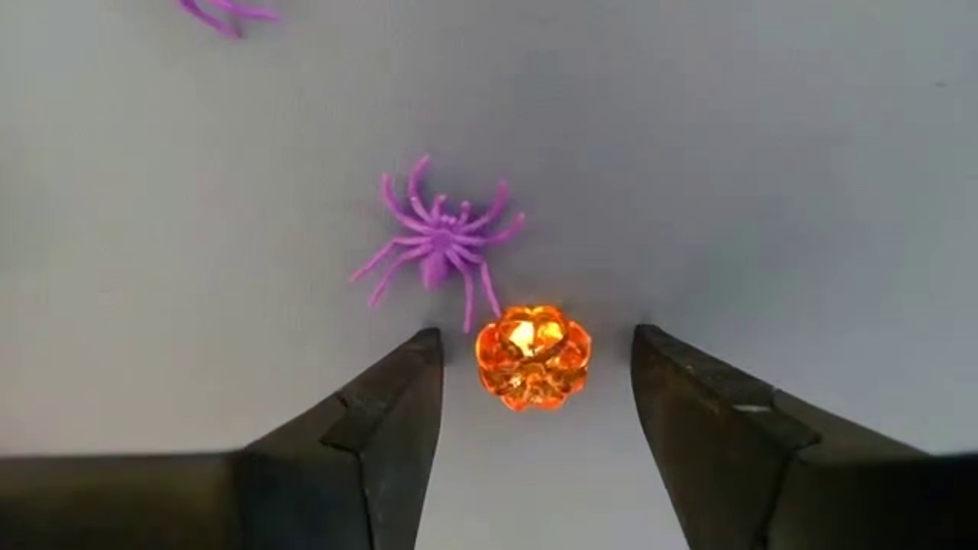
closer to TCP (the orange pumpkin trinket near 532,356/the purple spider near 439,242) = The orange pumpkin trinket.
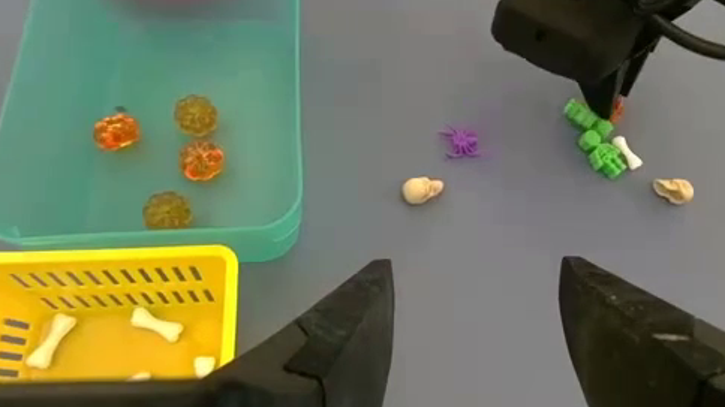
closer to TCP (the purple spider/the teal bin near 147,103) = The purple spider.
